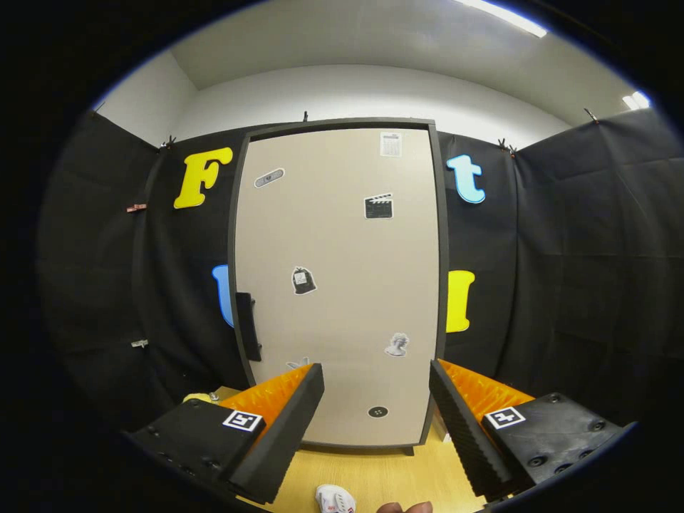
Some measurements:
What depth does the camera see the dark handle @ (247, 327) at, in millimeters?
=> 371 millimeters.
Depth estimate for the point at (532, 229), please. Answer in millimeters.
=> 688 millimeters.
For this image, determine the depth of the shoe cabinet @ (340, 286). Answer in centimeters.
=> 35.2 centimeters.
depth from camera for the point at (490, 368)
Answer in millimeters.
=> 818 millimeters.
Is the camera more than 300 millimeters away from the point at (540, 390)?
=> Yes.
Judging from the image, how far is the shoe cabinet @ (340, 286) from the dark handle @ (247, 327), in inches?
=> 7.5 inches.
